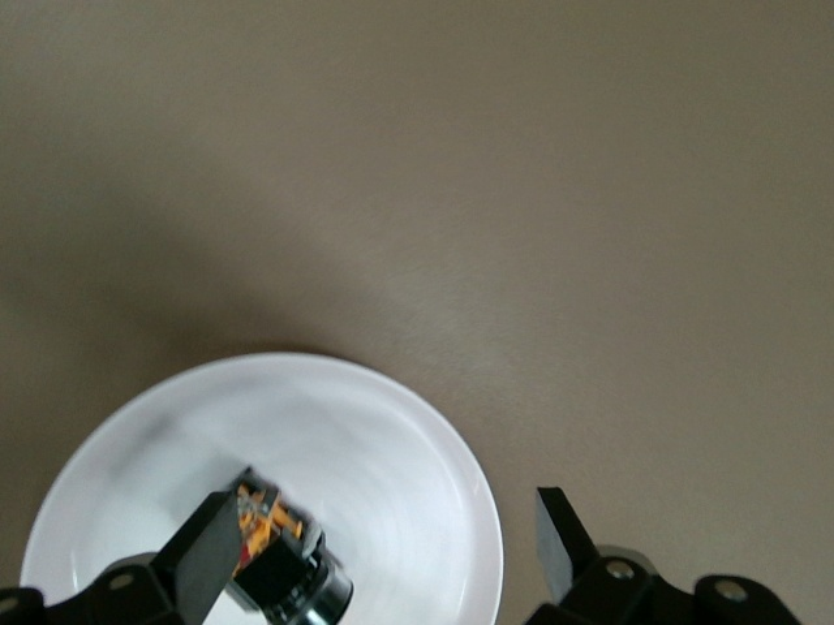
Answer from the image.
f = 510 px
Sideways distance, fingertips to the switch at (278, 551)?
[a] left by 4.1 centimeters
[b] right by 4.1 centimeters
Answer:
[a]
Looking down the gripper's axis, how far ahead of the tips is the switch at (278, 551) (cm)?
Answer:
1.7 centimeters
I want to know the distance between the gripper fingertips and the plate at (392, 456).
[a] 23.0 centimeters
[b] 10.9 centimeters
[c] 5.2 centimeters
Answer:
[c]
